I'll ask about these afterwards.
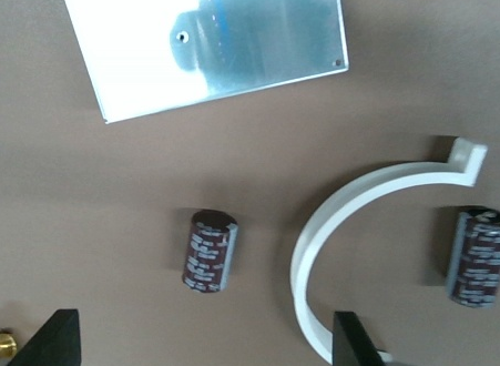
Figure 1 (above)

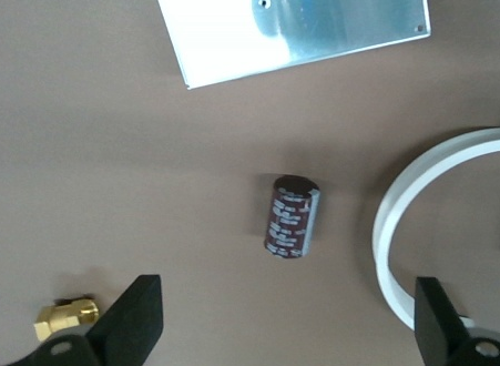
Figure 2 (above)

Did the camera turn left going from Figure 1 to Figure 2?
Yes.
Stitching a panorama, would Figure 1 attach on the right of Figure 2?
Yes.
